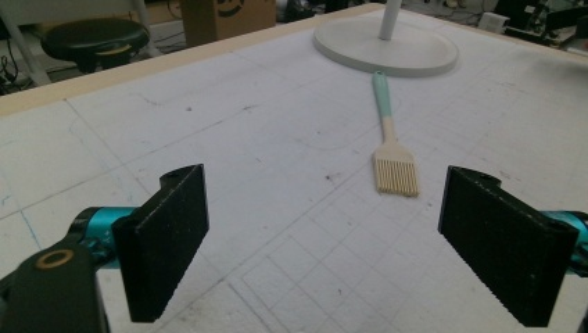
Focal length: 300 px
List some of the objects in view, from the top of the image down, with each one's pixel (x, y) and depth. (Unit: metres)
- black round stool: [106, 42], 0.906 m
- white round stand base: [411, 52], 0.409 m

